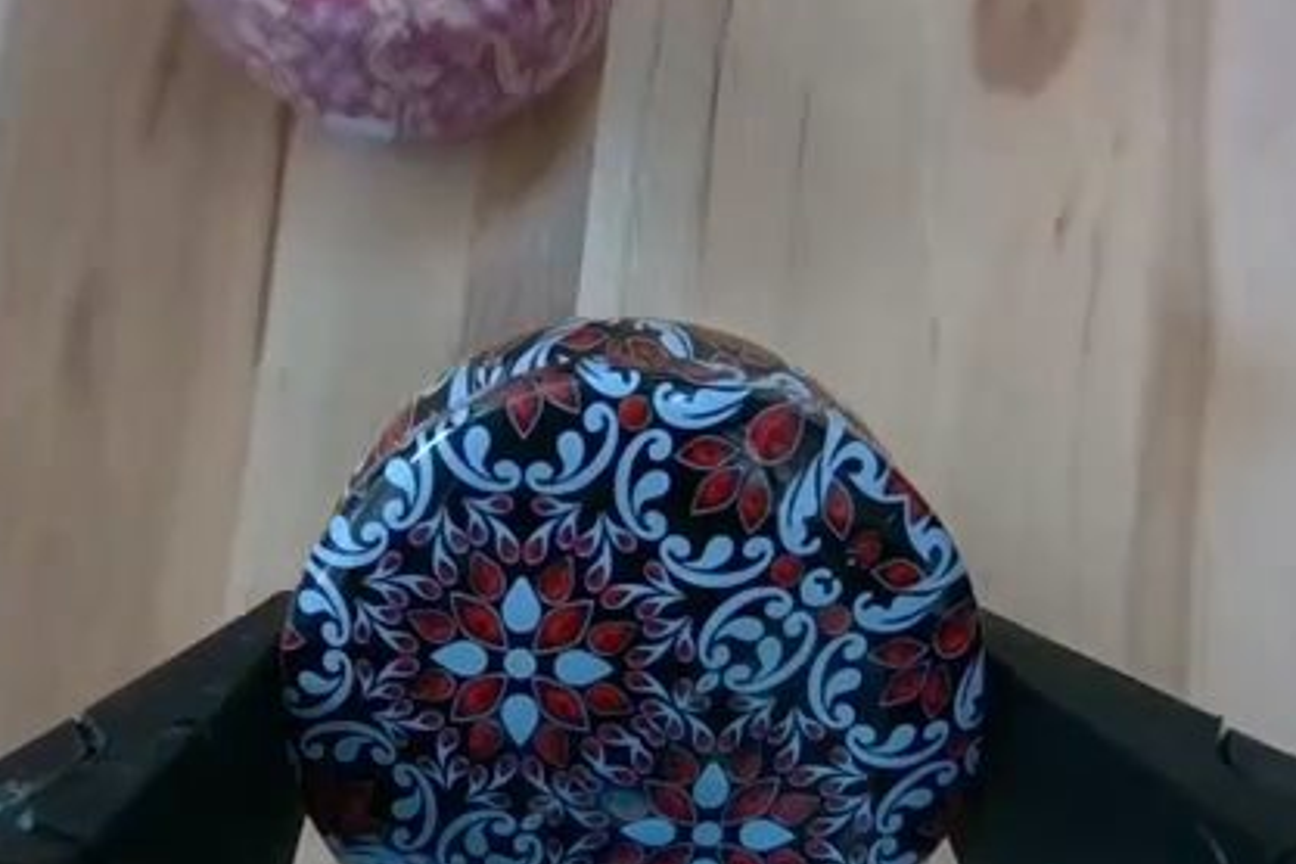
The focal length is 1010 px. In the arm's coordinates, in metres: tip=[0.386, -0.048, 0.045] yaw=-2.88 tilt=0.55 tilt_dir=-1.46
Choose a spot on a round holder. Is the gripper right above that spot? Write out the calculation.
Round holder: pixel (629, 651)
Spot straight below the gripper: (619, 666)
Error right in the picture ≈ -0.004 m
Error up in the picture ≈ 0.000 m
Picture right, in the arm's axes = (cos(yaw), sin(yaw)) = (cos(-2.88), sin(-2.88)) = (-0.966, -0.259)
Picture up, in the arm's axes = (-sin(yaw), cos(yaw)) = (0.259, -0.966)
Move = error right × picture right + error up × picture up = -0.004 × (-0.966, -0.259) + 0.000 × (0.259, -0.966) = (0.004, 0.001) m
Target = tip + move = (0.386, -0.048) + (0.004, 0.001) = (0.390, -0.047) m
Distance to move = √(0.004² + 0.001²) = 0.004 m
Lined up (within 0.02 m)? 0.004 < 0.02, so yes
